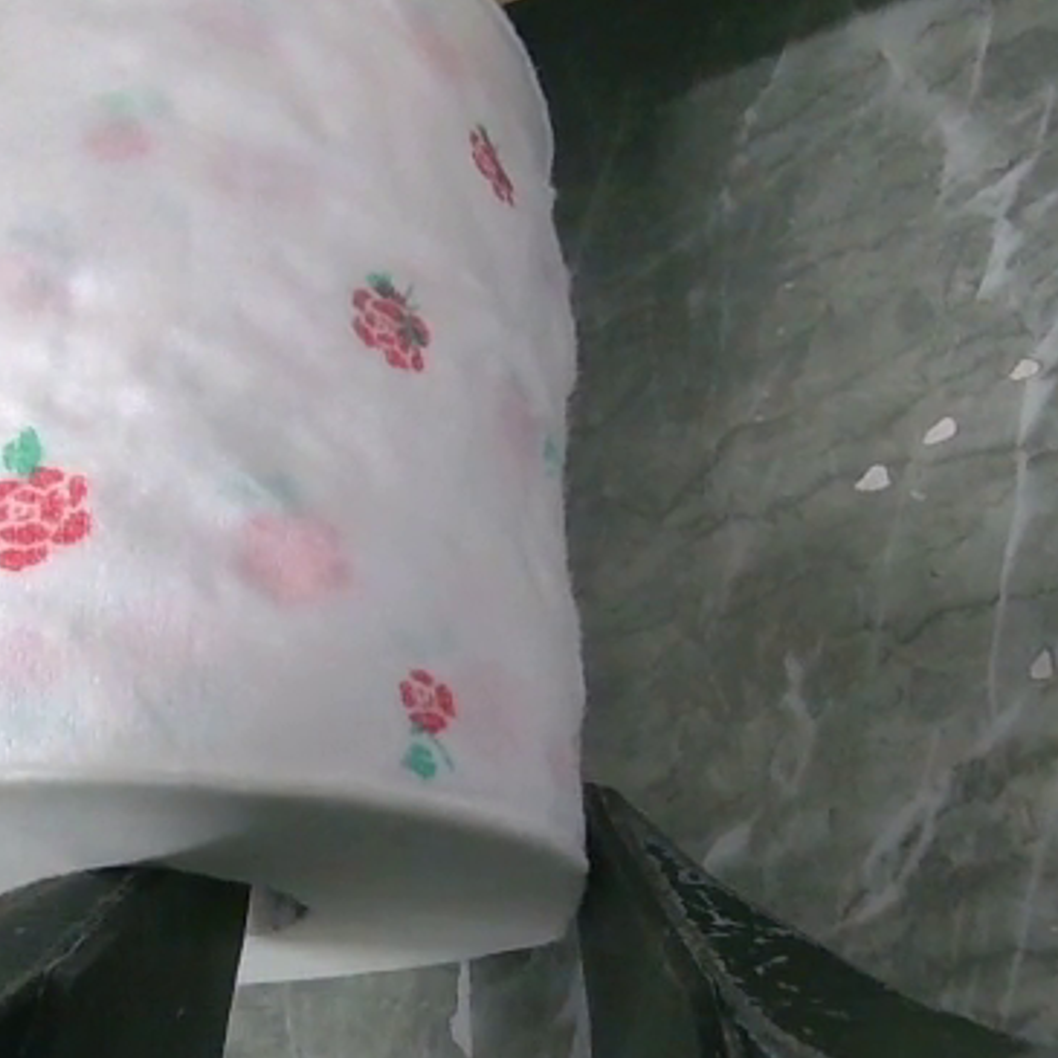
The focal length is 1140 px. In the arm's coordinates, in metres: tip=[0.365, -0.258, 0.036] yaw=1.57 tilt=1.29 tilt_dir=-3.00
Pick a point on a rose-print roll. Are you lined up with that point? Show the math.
Rose-print roll: pixel (126, 531)
Spot straight below the gripper: (464, 820)
Gap right in the image ~ 0.002 m
Gap up in the image ~ 0.007 m
Image right, in the arm's axes = (cos(yaw), sin(yaw)) = (cos(1.57), sin(1.57)) = (0.001, 1.000)
Image up, in the arm's axes = (-sin(yaw), cos(yaw)) = (-1.000, 0.001)
Move = gap right * image right + gap up * image up = 0.002 * (0.001, 1.000) + 0.007 * (-1.000, 0.001) = (-0.007, 0.002) m
Target = tip + move = (0.365, -0.258) + (-0.007, 0.002) = (0.358, -0.256) m
Distance to move = sqrt((-0.007)**2 + 0.002**2) = 0.007 m
Lined up (within 0.02 m)? 0.007 < 0.02, so yes
